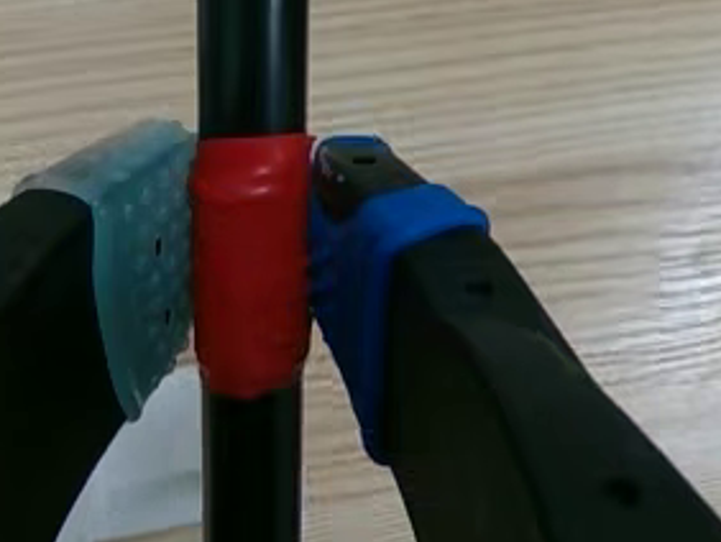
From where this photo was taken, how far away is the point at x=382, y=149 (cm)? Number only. 11.0
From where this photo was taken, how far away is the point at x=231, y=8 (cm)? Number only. 10.0
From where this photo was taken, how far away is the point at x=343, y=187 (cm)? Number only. 10.2
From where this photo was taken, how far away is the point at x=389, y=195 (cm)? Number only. 9.8
